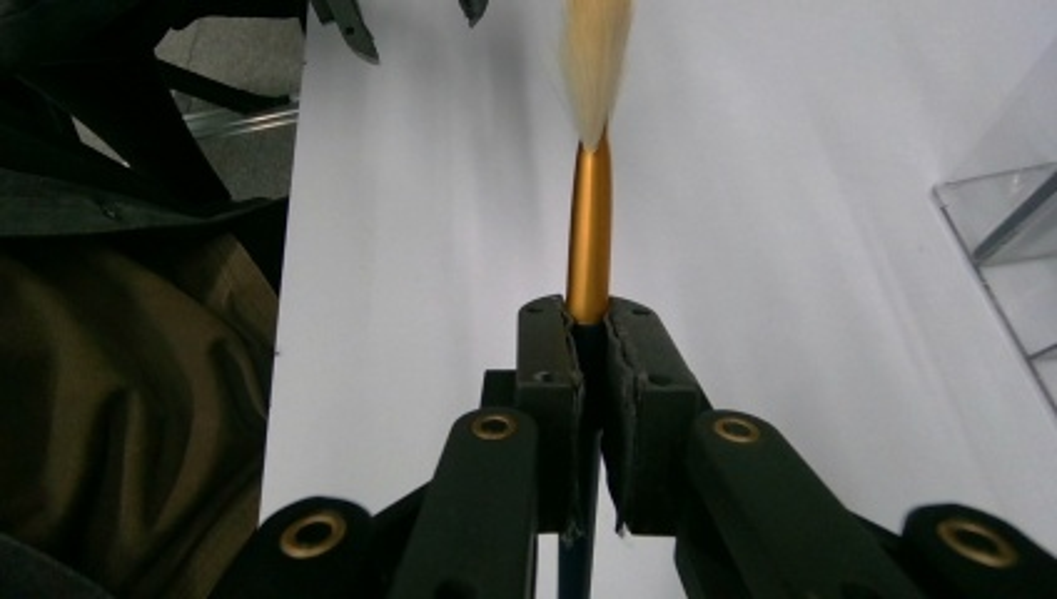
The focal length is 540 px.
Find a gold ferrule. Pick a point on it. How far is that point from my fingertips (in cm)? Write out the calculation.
Where the fingertips would meet: at (571, 331), depth ≈ 11.2 cm
Gold ferrule: at (592, 180), depth ≈ 8.9 cm
Ahead = object depth - fingertip depth = 8.9 - 11.2 = -2.3 cm
Right of the fingertips ≈ 0.2 cm
Down from the fingertips ≈ -2.6 cm
Total distance = sqrt(ahead^2 + right^2 + down^2) = sqrt((-2.3)^2 + 0.2^2 + (-2.6)^2) = 3.5 cm
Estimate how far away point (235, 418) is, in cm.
35.4
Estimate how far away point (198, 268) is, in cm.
39.4
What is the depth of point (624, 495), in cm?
7.7
